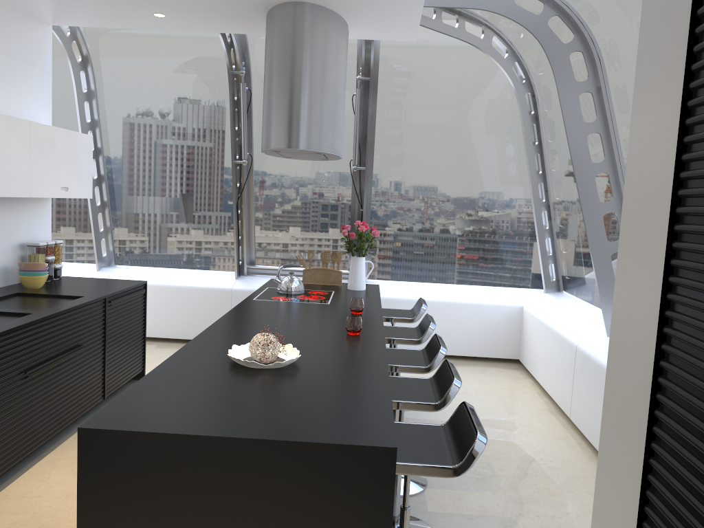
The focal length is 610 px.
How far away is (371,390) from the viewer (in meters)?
2.46

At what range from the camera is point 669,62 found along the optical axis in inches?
45.6

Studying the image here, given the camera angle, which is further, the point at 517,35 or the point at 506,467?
the point at 517,35

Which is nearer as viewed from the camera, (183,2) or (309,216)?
(183,2)

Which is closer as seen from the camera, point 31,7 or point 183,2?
point 183,2

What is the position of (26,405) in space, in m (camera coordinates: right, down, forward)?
(-1.80, 0.79, 3.38)

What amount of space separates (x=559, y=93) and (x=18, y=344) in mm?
3846

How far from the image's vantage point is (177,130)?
20.9 ft

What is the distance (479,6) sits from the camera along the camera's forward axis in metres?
4.36

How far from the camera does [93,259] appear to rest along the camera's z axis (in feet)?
22.9

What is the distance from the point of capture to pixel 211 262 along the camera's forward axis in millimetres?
6916

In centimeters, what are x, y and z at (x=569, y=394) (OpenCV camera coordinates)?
(167, 101, 468)

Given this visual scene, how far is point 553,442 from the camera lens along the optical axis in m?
4.29

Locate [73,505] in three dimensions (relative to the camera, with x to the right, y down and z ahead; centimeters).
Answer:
(-141, 123, 309)

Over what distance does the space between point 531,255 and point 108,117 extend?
474cm

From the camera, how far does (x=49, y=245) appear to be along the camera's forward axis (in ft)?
15.6

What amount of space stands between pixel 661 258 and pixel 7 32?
4.71m

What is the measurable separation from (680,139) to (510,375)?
518 cm

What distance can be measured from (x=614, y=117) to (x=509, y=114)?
194cm

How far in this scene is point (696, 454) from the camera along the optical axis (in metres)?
0.98

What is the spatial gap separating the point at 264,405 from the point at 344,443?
433 mm

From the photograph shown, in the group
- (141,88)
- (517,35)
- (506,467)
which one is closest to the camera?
(506,467)

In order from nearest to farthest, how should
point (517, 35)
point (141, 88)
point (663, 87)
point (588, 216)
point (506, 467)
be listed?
1. point (663, 87)
2. point (506, 467)
3. point (588, 216)
4. point (517, 35)
5. point (141, 88)
